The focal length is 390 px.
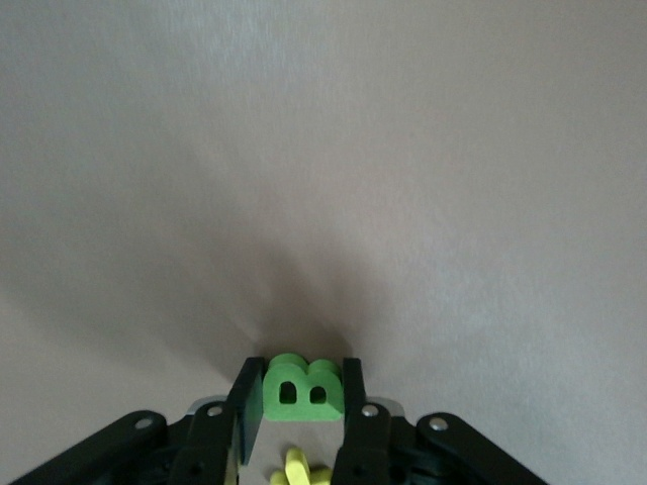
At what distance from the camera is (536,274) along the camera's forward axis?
0.154 m

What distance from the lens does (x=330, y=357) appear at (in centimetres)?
15.9

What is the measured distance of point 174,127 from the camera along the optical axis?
142mm

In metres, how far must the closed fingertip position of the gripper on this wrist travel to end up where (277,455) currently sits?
0.030

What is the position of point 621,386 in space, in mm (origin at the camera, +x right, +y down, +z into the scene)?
(124, 59, 164)

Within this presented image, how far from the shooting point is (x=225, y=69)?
0.139 meters

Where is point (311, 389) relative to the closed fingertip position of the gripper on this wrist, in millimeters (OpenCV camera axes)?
(4, -6, -9)

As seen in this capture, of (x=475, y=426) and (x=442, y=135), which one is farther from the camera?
(x=475, y=426)

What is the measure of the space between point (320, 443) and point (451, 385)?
0.060 metres

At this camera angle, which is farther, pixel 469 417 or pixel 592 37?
pixel 469 417

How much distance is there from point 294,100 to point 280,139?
15 mm

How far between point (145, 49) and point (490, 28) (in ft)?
0.402

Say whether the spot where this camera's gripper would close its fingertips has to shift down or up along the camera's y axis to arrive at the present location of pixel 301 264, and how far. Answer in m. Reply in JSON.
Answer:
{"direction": "up", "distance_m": 0.056}

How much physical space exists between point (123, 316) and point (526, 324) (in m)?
0.162

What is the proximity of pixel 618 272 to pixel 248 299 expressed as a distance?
0.147m

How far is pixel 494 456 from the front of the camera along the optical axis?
96 millimetres

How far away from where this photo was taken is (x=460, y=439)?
0.337ft

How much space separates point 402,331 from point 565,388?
0.075 meters

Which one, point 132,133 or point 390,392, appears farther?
point 390,392

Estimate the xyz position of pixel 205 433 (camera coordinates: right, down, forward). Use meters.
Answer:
(-0.032, 0.050, 0.103)

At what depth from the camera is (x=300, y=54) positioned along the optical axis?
5.44 inches

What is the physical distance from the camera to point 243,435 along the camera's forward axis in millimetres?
124

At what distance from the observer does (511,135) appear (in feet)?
0.473

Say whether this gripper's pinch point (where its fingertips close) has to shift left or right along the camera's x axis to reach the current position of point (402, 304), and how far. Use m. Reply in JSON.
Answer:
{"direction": "right", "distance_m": 0.041}

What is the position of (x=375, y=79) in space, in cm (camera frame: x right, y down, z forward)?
(1.7, -6.0, 14.0)
